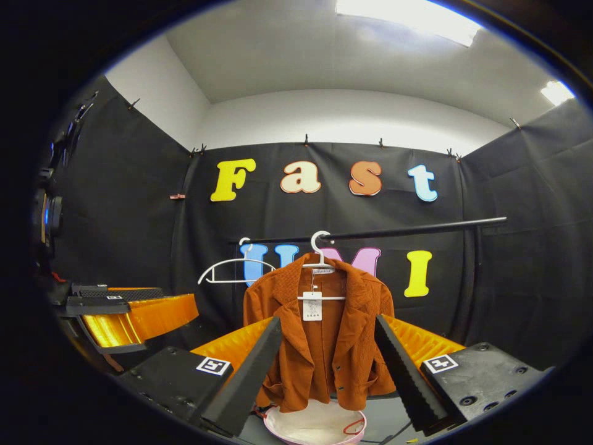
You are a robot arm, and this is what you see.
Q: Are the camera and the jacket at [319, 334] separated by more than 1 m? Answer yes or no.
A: No
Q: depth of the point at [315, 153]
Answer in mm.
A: 1200 mm
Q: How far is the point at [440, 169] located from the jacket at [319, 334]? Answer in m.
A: 1.413 m
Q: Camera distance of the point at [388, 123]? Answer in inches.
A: 64.7 in
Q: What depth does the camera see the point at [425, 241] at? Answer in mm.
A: 949 mm
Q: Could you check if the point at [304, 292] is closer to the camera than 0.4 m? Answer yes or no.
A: No
